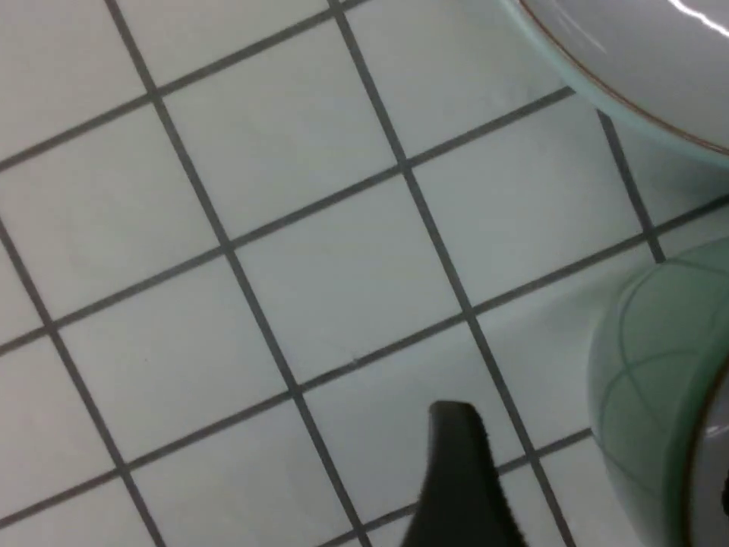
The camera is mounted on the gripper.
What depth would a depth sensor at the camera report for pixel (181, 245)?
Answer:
164 mm
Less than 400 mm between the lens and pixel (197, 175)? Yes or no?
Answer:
yes
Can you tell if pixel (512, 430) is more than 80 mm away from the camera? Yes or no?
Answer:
yes
